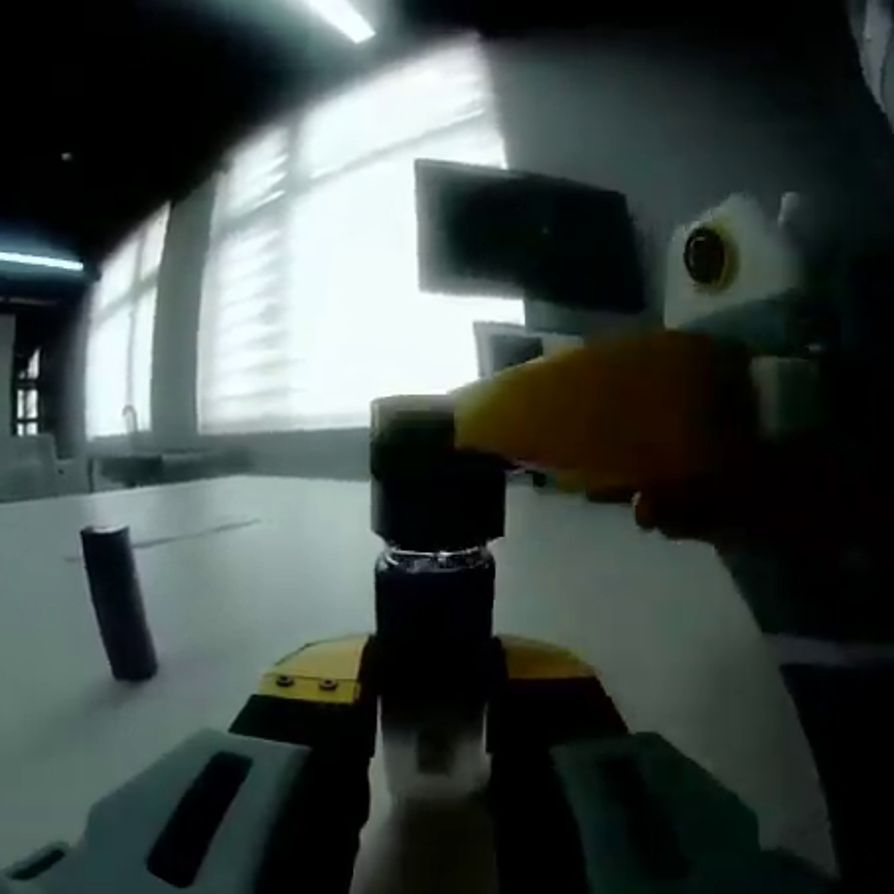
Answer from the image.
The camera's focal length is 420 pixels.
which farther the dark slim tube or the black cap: The dark slim tube.
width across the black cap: 0.03 meters.
